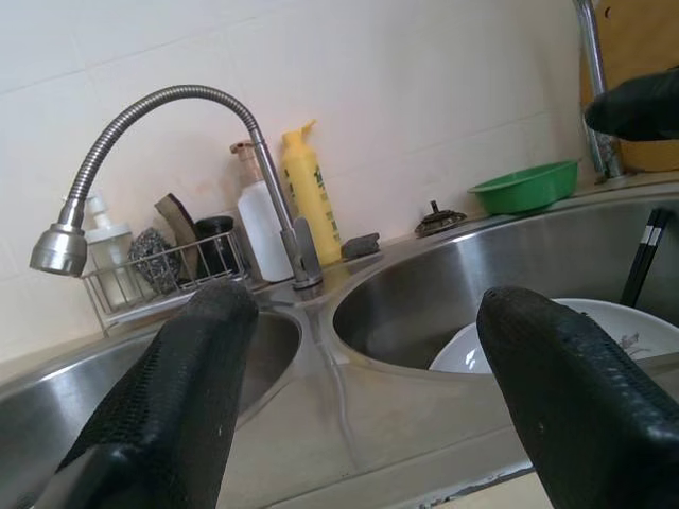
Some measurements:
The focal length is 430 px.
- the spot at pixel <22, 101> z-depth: 57.9cm
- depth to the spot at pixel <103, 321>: 55.5cm
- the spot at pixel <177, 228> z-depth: 54.8cm
